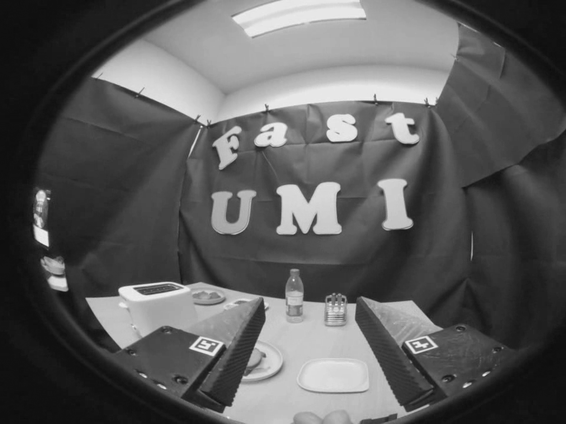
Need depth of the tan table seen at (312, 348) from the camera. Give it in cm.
38.1 cm
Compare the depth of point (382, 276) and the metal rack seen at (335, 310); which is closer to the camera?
the metal rack seen at (335, 310)
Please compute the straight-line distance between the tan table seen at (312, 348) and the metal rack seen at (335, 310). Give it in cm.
18.9 cm
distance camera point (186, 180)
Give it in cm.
125.7 cm
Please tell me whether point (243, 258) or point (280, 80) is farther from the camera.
point (280, 80)
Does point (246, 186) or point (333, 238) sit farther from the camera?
point (246, 186)
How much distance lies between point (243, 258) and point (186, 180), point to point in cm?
77.5 cm
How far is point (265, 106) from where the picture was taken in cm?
126.5 cm
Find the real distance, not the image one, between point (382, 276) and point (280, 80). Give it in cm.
207.1 cm
